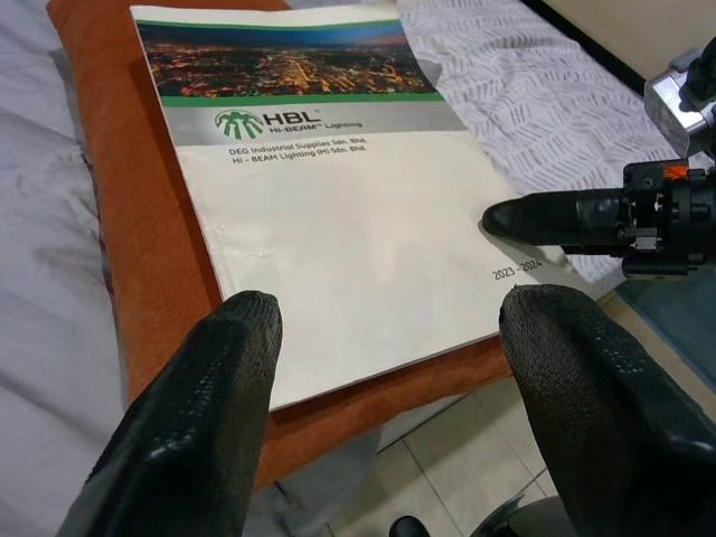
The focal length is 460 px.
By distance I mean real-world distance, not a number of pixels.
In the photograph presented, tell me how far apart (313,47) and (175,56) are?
10.0 cm

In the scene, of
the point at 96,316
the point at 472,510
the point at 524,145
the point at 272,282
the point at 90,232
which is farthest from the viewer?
the point at 472,510

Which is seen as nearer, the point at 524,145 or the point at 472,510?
the point at 524,145

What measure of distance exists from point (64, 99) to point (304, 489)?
40.5cm

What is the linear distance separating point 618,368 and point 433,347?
0.469ft

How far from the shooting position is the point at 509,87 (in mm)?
706

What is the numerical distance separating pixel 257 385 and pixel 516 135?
24.75 inches

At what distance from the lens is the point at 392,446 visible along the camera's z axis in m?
0.83

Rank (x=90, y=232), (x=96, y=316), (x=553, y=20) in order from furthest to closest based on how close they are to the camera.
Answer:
(x=553, y=20) → (x=90, y=232) → (x=96, y=316)

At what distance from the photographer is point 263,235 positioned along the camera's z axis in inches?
8.60

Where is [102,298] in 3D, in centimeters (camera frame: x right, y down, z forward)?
(-14.4, 1.6, 25.0)

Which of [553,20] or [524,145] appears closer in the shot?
[524,145]

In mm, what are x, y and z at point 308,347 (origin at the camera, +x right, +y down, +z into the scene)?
(-23, 33, 193)

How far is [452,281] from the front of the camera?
23.2 cm

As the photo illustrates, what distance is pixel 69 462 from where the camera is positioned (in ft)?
0.71

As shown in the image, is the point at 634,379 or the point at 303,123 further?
the point at 303,123

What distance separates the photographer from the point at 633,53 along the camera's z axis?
82.3cm

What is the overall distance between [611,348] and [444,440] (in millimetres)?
855

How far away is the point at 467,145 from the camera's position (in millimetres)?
310

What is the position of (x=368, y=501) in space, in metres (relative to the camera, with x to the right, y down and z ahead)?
(0.009, 0.395, 0.771)

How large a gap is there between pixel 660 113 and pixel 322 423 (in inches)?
9.24

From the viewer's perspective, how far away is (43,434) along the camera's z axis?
215 millimetres

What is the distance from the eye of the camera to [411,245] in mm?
239
